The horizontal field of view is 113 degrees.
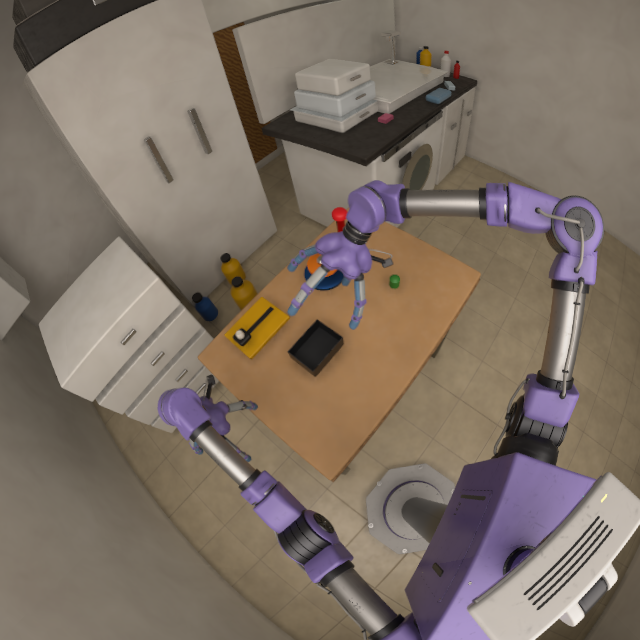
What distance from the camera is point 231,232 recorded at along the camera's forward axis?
226.2cm

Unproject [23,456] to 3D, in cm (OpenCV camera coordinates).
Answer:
(-136.5, 62.8, 94.5)

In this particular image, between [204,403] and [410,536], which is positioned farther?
[410,536]

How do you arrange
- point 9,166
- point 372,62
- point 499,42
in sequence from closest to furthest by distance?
point 9,166 → point 499,42 → point 372,62

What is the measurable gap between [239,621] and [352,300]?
1727 mm

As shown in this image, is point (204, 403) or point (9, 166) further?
point (9, 166)

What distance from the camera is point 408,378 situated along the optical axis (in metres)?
1.06

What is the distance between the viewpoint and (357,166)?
180.6 centimetres

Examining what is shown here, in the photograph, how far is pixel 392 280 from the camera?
120.8cm

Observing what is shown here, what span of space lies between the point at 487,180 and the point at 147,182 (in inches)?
115.72

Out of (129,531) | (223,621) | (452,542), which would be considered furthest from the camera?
(129,531)

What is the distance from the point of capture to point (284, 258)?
250.5cm

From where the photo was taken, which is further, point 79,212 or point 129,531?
point 79,212

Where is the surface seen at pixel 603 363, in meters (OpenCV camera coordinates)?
(2.070, 0.318, 1.707)

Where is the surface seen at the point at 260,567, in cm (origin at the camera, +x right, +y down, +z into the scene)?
(-34.4, 143.1, 146.6)

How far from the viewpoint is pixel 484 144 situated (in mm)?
2658

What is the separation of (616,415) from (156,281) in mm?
2905

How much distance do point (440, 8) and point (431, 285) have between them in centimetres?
270.5

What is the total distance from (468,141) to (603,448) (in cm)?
303.6

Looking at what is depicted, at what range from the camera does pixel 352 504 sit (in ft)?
5.26

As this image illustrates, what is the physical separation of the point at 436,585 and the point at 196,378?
67.74 inches

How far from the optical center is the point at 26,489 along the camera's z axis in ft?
2.67

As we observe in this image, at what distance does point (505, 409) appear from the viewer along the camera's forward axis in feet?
5.64
